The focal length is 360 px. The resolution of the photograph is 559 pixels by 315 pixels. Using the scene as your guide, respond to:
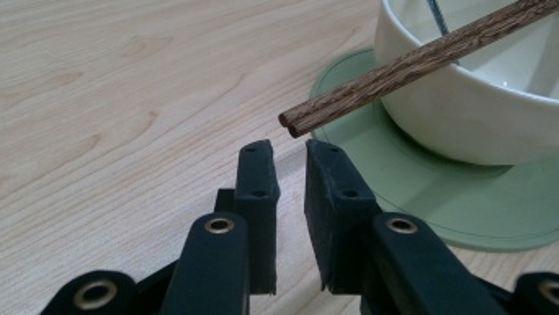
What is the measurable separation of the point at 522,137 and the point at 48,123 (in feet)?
0.756

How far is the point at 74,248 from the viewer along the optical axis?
0.478 ft

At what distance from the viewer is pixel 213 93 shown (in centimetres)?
21.7

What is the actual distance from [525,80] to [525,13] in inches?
2.67

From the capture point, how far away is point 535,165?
0.673 feet

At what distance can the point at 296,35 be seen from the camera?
0.270 meters

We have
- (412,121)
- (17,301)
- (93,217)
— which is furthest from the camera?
(412,121)

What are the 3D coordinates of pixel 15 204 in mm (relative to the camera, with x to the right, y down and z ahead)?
(-122, 22, 154)

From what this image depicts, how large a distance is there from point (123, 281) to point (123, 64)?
202 millimetres

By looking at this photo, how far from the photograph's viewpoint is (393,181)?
185 millimetres

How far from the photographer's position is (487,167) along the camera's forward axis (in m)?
0.199

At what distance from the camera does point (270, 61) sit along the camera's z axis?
0.246 metres

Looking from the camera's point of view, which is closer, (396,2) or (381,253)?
(381,253)

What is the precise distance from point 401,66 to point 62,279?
0.158m

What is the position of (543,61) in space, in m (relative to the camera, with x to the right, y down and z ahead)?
(0.150, -0.055, 0.212)

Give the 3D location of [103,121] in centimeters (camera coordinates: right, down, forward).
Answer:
(-9.9, -2.0, 19.3)

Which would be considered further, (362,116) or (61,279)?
(362,116)

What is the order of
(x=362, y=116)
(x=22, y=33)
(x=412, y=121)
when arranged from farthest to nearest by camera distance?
1. (x=22, y=33)
2. (x=362, y=116)
3. (x=412, y=121)

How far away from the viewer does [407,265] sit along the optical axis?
62 mm

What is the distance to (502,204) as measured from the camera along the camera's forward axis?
0.185m

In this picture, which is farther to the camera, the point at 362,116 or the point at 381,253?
the point at 362,116

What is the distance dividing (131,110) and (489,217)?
0.646 ft

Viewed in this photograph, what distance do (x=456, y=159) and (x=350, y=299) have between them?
0.090 metres
